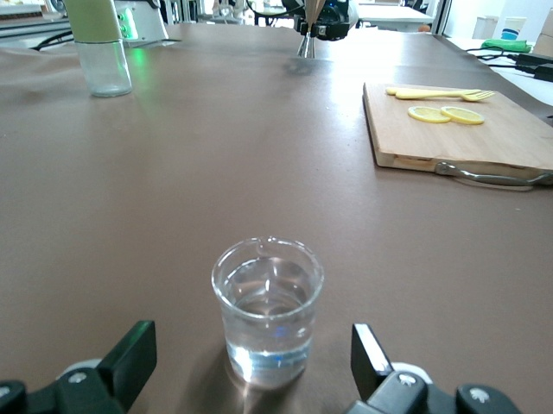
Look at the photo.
Based on the wrist camera, what up or down move of the end effector aligns it with the wooden cutting board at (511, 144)? Round it. Reply in plain English. -> Aligning the fingers with the wooden cutting board, as seen in the wrist camera, takes a vertical move of 4 inches up.
How should I move, left or right, to get my gripper in line with the wooden cutting board? Reply in plain English. -> Relative to my fingers, the wooden cutting board is on my right.
Along the viewing direction, how far away is the wooden cutting board? Round it. Reply in plain English. -> Measured from the camera, the wooden cutting board is 15 inches away.
